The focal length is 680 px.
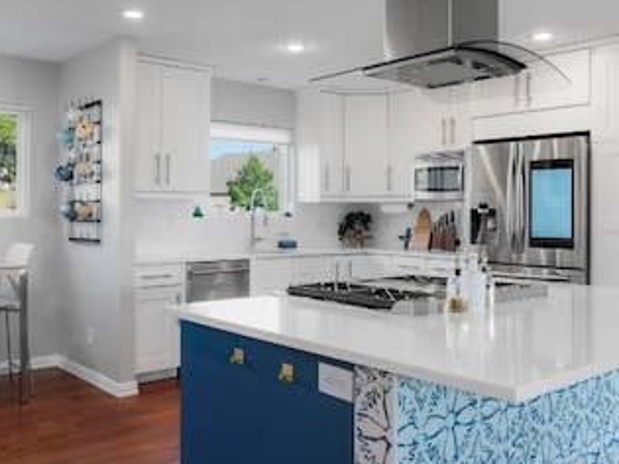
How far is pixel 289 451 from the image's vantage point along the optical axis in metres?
1.98

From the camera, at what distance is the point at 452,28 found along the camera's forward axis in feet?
8.19

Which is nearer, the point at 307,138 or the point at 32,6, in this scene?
the point at 32,6

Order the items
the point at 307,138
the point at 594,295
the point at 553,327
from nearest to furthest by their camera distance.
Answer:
the point at 553,327 < the point at 594,295 < the point at 307,138

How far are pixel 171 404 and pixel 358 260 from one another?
93.1 inches

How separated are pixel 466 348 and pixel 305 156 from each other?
4.58 m

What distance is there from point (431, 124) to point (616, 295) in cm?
279

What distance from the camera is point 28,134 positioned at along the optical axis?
16.4 feet

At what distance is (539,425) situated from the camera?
219cm

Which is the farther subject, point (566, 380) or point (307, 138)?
point (307, 138)

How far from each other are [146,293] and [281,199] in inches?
80.5

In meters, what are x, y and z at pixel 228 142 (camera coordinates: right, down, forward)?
(-0.72, -0.79, 5.99)

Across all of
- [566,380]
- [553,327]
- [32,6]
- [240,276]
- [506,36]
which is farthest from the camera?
[240,276]

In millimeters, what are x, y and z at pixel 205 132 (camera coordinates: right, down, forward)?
(-790, -748, 5075)

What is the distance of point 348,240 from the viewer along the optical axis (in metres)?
6.65

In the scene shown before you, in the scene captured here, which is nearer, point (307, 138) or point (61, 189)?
point (61, 189)

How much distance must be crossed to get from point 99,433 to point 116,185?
1.57 metres

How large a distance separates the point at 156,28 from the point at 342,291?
241 cm

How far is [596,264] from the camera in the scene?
4.54m

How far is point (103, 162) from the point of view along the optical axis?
14.9 ft

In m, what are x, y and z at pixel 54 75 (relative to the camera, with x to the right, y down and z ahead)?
(-1.98, -1.21, 5.11)

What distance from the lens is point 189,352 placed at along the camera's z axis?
2.41 meters

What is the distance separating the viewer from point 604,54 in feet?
14.6
